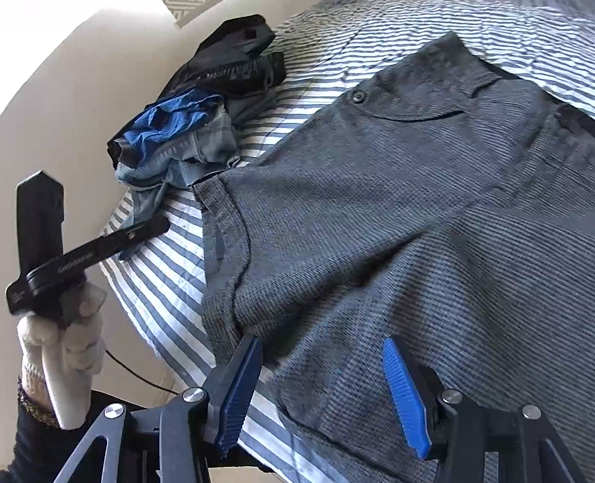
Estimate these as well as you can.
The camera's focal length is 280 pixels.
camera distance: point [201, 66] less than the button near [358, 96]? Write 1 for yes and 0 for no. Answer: 0
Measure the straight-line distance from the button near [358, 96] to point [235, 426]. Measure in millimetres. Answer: approx 314 millimetres
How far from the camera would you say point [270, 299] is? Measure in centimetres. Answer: The depth is 19.3 centimetres.
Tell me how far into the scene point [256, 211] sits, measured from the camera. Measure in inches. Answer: Roughly 10.6 inches.
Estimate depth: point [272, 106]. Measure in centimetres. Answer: Somewhere near 40.1 centimetres.
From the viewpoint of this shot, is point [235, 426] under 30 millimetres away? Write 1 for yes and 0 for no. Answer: 0
